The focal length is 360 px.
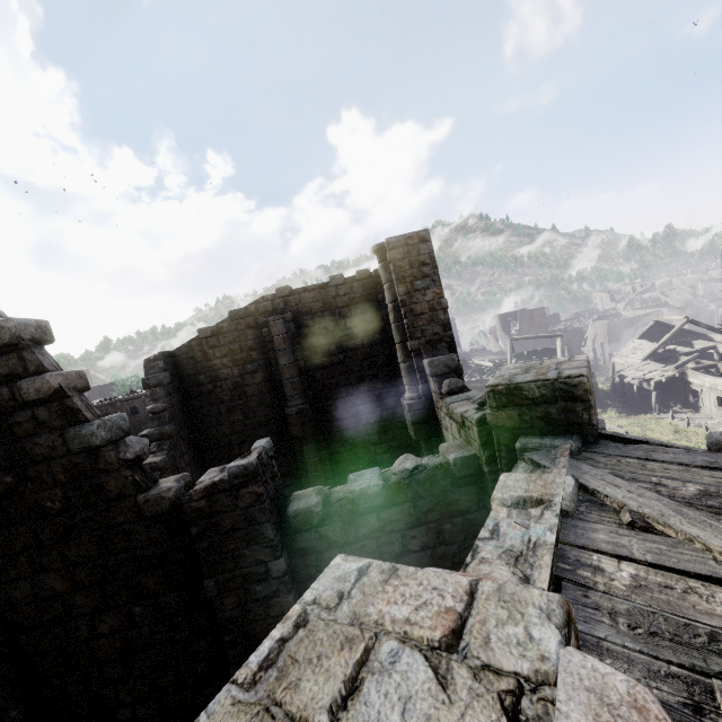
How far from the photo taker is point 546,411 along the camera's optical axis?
493cm

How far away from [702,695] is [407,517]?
477cm

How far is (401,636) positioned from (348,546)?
17.5ft

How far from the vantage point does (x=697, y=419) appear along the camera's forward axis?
27219 millimetres

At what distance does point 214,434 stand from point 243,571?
1050cm

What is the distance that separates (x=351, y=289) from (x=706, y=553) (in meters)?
13.7

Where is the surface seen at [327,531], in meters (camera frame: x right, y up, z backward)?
(-0.59, -3.05, -6.43)

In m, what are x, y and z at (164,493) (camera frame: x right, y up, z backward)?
(-3.38, -2.28, -6.20)

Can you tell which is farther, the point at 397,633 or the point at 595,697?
the point at 397,633

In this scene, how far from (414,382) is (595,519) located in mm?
7701

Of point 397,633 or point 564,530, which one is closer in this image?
point 397,633

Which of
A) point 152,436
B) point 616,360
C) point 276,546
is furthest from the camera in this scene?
point 616,360

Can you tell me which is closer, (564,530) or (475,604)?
(475,604)

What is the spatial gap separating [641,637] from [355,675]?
76.6 inches

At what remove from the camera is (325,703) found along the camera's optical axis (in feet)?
4.54

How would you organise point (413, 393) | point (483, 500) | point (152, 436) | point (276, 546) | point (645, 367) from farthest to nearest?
point (645, 367), point (152, 436), point (413, 393), point (483, 500), point (276, 546)

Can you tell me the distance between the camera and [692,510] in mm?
3125

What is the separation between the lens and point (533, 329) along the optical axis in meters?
57.2

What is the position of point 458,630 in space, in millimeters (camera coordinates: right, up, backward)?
(420, -1158, -1554)

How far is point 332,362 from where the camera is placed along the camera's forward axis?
1559 centimetres

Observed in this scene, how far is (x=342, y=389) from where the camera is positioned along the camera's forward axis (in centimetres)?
1570

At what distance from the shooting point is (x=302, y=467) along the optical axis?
15586 millimetres

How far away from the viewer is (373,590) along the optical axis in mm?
1891
